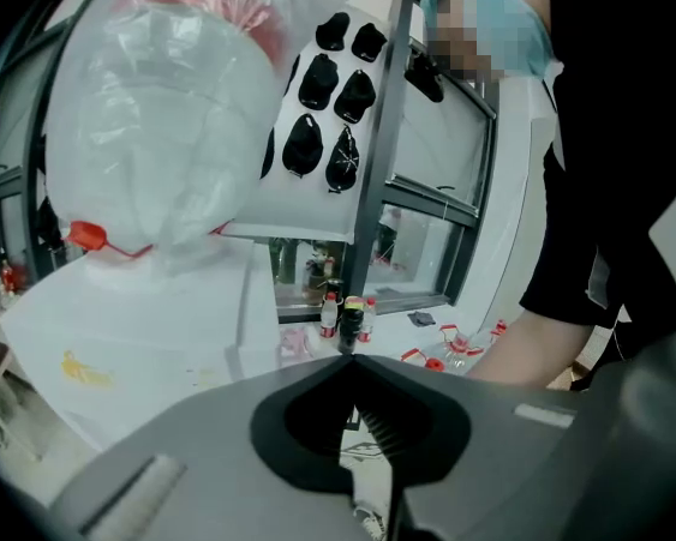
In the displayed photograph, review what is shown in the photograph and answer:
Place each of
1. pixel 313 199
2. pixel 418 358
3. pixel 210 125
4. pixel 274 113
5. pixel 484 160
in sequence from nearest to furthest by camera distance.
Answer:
pixel 210 125
pixel 274 113
pixel 418 358
pixel 313 199
pixel 484 160

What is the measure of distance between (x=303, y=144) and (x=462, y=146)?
0.950m

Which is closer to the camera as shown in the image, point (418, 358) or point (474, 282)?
point (418, 358)

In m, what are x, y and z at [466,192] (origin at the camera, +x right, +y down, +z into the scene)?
(0.818, -0.501, 0.940)

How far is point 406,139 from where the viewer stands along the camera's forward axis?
686mm

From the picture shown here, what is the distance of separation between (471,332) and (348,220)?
0.957 m

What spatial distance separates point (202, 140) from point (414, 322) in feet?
3.461

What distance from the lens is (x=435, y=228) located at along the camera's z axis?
3.416ft

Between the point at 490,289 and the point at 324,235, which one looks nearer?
the point at 324,235

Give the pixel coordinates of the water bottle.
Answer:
(184,116)

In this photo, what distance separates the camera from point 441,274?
123.8 cm

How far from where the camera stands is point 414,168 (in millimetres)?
756

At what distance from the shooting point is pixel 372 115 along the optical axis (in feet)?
2.029

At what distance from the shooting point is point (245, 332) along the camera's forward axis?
0.108 m

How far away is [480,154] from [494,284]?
0.899m

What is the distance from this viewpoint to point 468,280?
1100 mm

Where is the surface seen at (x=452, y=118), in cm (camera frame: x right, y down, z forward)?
(63.1, -86.7, 71.5)

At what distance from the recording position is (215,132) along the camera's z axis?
9.7cm
